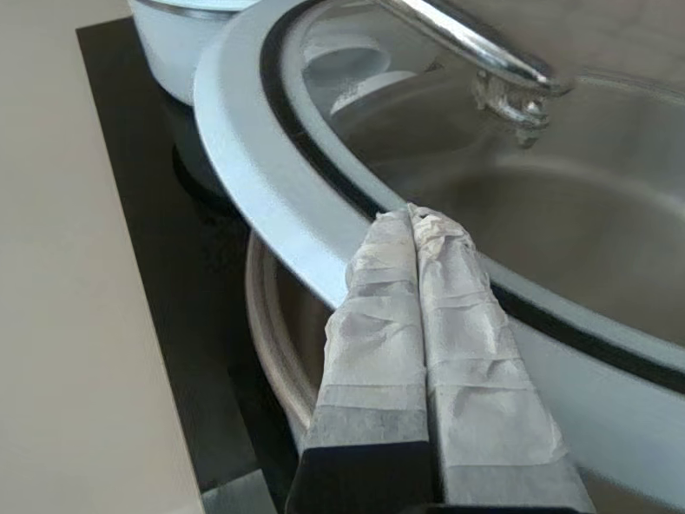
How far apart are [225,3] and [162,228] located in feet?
0.597

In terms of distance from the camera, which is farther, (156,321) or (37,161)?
(37,161)

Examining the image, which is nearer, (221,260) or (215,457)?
(215,457)

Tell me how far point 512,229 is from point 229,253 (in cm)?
20.3

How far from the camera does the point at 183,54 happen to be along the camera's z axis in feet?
1.620

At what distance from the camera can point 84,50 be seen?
0.690m

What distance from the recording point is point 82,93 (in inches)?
24.13

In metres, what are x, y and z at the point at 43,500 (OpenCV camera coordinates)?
(-0.162, 0.132, 0.305)

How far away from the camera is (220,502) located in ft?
0.965

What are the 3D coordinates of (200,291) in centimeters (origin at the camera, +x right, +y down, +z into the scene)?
(-9.8, 2.4, 39.2)

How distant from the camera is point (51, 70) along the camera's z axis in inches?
26.31

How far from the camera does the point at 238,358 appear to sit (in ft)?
1.157

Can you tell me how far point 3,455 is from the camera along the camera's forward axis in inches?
12.76

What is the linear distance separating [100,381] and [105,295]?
7.3 centimetres

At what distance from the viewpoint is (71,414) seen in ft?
1.109

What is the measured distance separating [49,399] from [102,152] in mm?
262

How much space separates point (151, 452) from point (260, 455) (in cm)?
6.3

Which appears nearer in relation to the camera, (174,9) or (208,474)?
(208,474)

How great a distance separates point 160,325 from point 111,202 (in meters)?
0.152

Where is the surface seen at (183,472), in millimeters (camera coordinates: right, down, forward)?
(-87, 118, 307)

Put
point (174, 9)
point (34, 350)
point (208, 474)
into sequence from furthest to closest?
1. point (174, 9)
2. point (34, 350)
3. point (208, 474)

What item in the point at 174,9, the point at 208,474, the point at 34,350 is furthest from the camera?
the point at 174,9

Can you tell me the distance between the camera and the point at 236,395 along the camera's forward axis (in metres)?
0.335
